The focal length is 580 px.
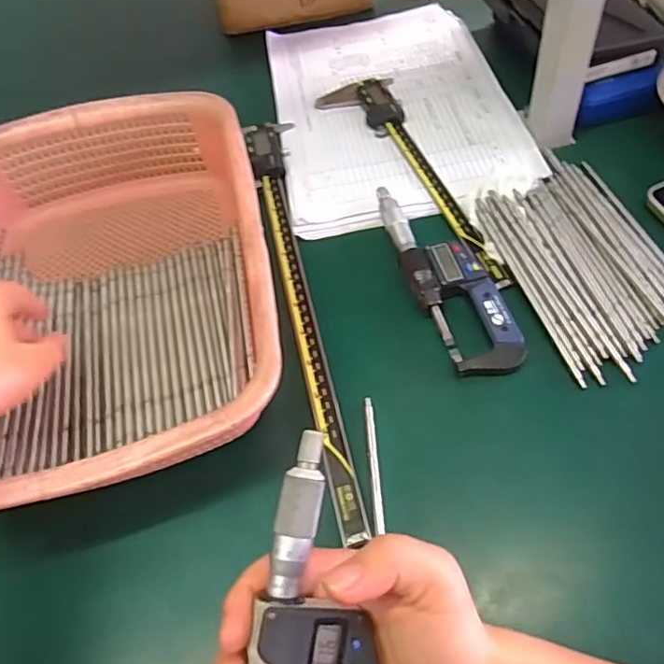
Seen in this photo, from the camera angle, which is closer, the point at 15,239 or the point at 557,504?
the point at 557,504

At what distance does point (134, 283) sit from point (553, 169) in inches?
13.70

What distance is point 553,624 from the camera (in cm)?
30.5

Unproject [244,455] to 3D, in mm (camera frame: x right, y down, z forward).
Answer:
(-52, 75, 379)

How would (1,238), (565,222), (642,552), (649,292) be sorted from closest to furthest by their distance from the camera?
(642,552) < (649,292) < (565,222) < (1,238)

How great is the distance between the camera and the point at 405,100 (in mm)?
538

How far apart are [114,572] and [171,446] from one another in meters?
0.106

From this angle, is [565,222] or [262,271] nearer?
[262,271]

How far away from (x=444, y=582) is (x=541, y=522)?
0.412ft

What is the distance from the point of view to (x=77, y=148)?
0.475m

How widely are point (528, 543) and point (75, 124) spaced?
0.437 m

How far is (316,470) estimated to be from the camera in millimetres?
273

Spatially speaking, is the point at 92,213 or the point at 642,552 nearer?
the point at 642,552

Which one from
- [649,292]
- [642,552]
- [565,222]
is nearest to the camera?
[642,552]

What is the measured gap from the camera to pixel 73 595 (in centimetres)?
36.0

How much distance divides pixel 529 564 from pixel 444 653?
0.106 metres

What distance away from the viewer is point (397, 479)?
35.7cm

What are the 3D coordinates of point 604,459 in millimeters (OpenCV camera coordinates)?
(175, 81, 360)

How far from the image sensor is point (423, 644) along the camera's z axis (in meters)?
0.243

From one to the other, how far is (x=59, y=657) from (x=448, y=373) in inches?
10.58

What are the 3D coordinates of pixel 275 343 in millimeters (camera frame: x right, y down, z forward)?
(-30, 5, 334)

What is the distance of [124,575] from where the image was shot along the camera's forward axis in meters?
0.364

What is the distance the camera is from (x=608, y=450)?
35.9cm
